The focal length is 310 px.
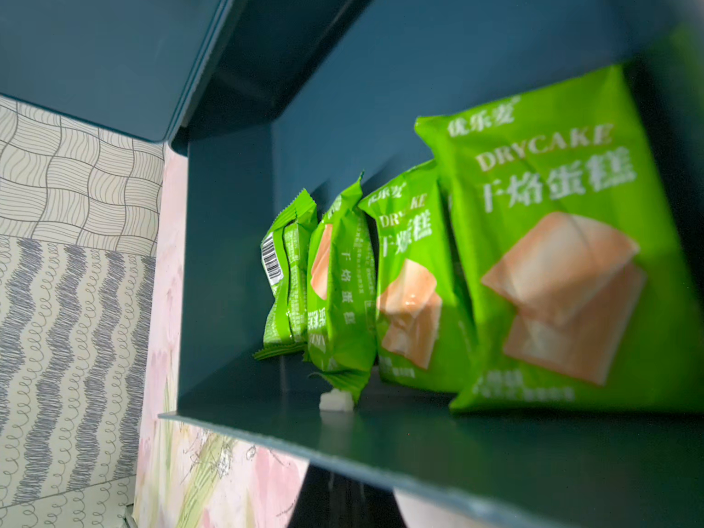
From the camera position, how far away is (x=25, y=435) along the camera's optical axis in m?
0.427

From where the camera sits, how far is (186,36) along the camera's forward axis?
13.3 centimetres

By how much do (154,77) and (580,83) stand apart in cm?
17.6

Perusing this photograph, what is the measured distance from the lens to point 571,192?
7.3cm

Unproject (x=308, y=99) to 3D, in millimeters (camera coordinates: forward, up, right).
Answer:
(192, 96, -27)

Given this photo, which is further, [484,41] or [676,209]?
[484,41]

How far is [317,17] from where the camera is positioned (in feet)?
0.561

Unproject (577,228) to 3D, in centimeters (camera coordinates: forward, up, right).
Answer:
(7.1, 0.7, 5.0)

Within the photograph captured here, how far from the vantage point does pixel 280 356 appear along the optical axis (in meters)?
0.191

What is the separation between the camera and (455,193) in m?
0.085

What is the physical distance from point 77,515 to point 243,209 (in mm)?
568

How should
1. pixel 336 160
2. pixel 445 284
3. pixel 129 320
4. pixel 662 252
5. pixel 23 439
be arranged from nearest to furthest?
pixel 662 252 < pixel 445 284 < pixel 336 160 < pixel 23 439 < pixel 129 320

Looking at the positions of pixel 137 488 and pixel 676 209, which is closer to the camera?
pixel 676 209

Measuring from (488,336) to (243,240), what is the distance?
16.0 cm

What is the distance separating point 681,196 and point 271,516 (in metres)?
0.225

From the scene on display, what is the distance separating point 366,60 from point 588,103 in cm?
11.0

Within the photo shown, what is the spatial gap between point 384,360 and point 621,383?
0.062 metres

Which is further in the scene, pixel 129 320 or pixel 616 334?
pixel 129 320

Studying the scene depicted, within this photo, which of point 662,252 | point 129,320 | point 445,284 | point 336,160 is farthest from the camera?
point 129,320

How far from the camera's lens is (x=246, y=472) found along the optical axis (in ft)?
0.694

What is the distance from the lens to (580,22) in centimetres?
8.7

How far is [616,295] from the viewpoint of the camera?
68mm

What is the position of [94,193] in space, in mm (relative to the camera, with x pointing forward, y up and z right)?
(546, 119, -471)
